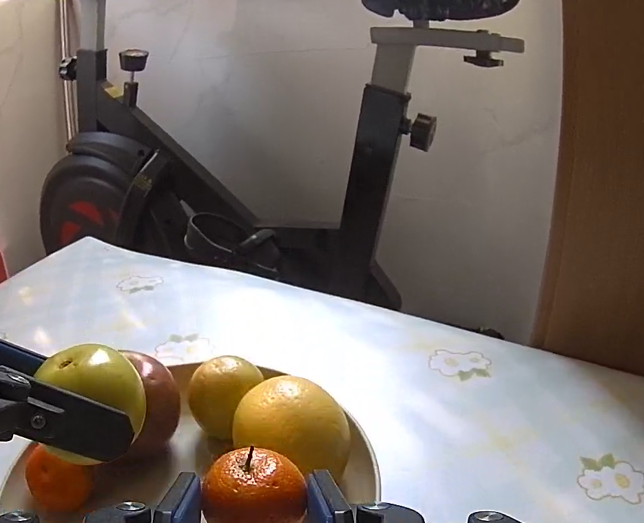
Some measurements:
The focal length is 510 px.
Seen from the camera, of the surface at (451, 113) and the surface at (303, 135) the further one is the surface at (303, 135).
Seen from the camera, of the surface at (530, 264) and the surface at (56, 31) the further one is the surface at (56, 31).
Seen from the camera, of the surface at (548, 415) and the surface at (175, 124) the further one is the surface at (175, 124).
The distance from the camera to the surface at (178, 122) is 119 cm.
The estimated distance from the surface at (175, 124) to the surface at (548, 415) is 111 cm.
